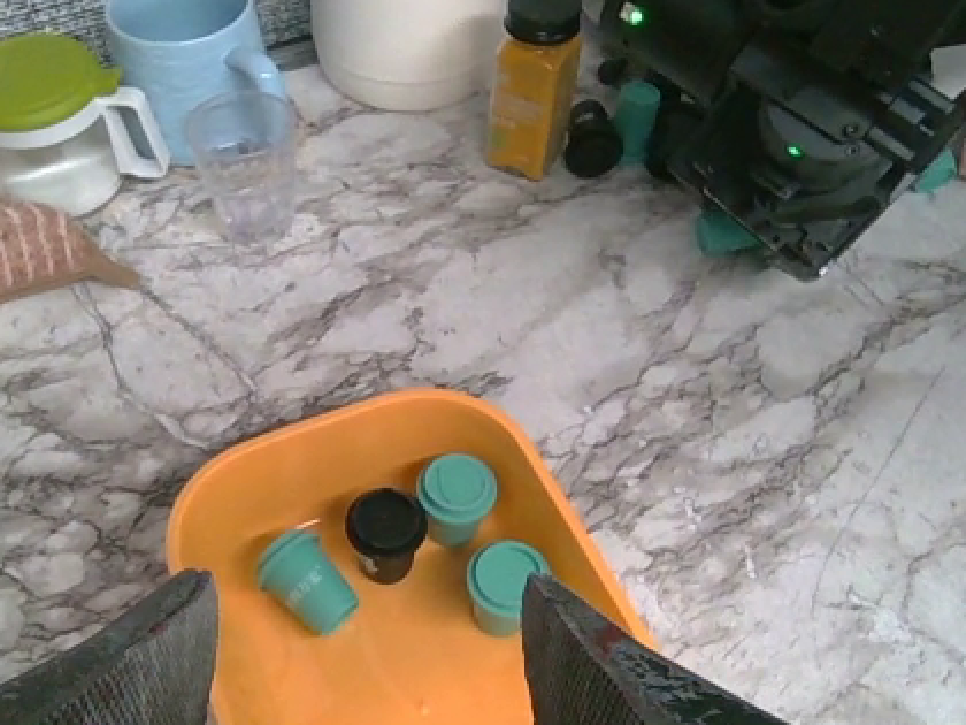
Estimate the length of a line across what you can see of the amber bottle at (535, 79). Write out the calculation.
Actual span ≈ 4.8 cm
Endpoints: (496, 72), (573, 86)
Apparent span = √((573 − 496)² + (86 − 72)²) = 78 px
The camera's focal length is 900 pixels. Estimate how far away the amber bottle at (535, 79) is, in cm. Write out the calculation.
Depth = focal length × actual span / apparent span = 900 × 4.8 / 78 = 55.4 cm
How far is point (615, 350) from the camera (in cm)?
50.6
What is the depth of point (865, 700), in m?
0.397
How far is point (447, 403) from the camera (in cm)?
40.9
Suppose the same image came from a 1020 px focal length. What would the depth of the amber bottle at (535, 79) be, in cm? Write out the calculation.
Depth = focal length × actual span / apparent span = 1020 × 4.8 / 78 = 62.8 cm
